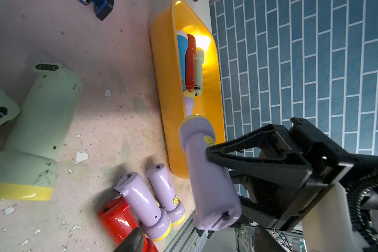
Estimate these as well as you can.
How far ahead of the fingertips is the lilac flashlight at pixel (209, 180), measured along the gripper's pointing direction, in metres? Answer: Approx. 0.033 metres.
